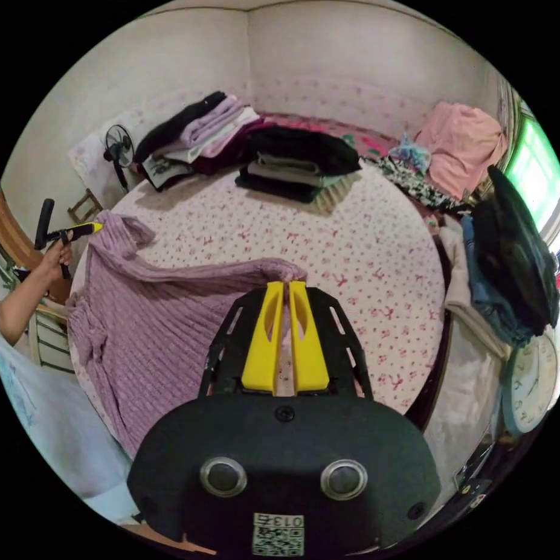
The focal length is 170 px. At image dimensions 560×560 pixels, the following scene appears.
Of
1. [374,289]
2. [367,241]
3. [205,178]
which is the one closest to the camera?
[374,289]

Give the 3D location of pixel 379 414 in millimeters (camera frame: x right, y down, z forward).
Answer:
(34, 45, 40)

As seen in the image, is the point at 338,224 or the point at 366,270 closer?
the point at 366,270

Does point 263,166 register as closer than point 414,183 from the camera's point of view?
Yes

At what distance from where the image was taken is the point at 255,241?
38.5 cm

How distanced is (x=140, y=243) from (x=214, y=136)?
1.402 feet

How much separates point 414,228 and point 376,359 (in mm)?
426

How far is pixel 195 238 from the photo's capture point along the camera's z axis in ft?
1.313

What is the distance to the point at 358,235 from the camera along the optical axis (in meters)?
0.393

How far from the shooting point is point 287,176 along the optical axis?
16.45 inches

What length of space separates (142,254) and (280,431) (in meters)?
0.533

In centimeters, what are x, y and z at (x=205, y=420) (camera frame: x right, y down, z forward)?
(-2.4, 4.5, 4.1)

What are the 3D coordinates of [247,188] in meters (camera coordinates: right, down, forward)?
(-0.105, -0.296, 0.502)

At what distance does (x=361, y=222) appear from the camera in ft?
1.368

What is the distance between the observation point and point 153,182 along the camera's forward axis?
0.499m

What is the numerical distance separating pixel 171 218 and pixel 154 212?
12.0 cm

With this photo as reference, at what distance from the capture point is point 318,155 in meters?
0.351

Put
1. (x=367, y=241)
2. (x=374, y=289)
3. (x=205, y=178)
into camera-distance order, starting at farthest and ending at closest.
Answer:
(x=205, y=178)
(x=367, y=241)
(x=374, y=289)

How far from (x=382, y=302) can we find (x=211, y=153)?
2.207ft

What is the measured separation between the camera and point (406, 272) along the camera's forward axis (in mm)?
340

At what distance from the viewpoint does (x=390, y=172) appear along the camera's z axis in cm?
71.6

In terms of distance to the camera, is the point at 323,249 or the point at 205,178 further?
the point at 205,178

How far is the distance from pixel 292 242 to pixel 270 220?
0.093m
